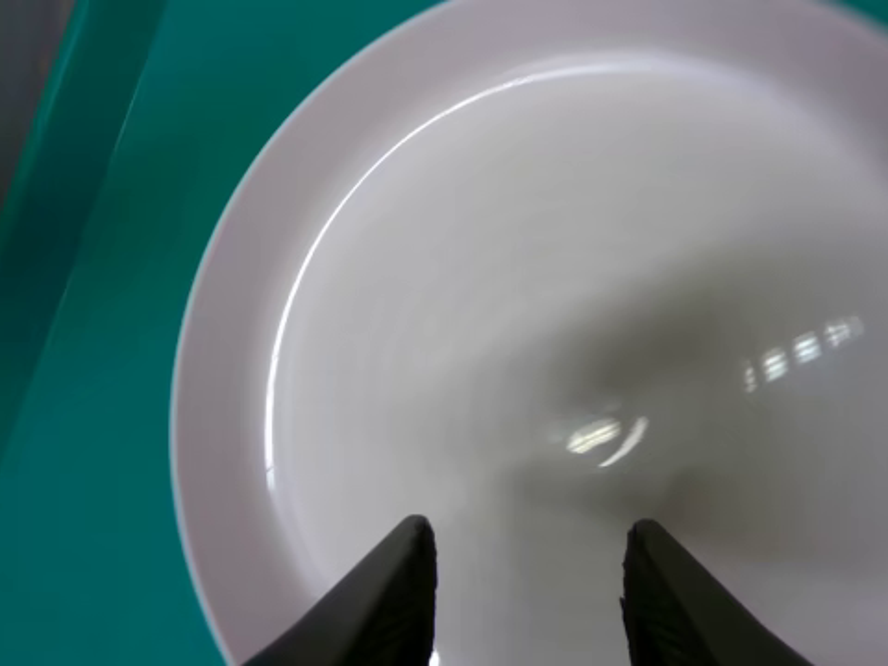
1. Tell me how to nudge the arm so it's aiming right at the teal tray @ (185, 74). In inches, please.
Left 4.2 inches, up 2.6 inches
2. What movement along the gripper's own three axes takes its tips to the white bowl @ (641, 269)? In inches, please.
Right 1.0 inches, up 1.0 inches, forward 2.4 inches
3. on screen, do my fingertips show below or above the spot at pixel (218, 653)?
Above
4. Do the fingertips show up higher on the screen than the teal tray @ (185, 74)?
No
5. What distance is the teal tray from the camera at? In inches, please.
7.3 inches
